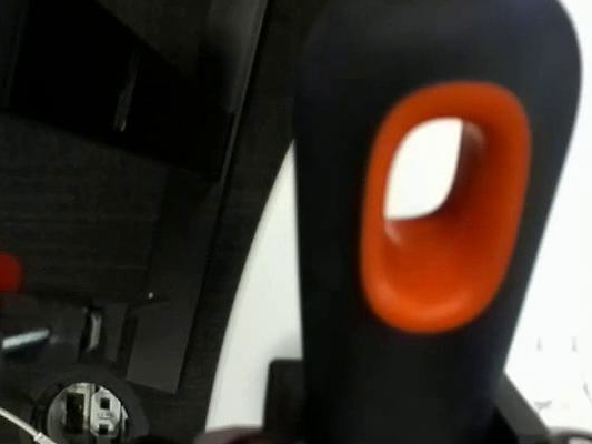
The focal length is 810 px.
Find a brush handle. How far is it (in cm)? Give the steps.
Pixel: (401, 396)
Edges: (298, 219), (530, 278)
Span in pixels = √((530 − 298)² + (278 − 219)²) = 239 px
True span ≈ 3.5 cm
Distance = focal length × true span / span in pixels = 810 × 3.5 / 239 = 11.9 cm
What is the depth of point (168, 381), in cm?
107.7
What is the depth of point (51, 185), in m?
1.130
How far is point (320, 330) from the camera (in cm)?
12.5
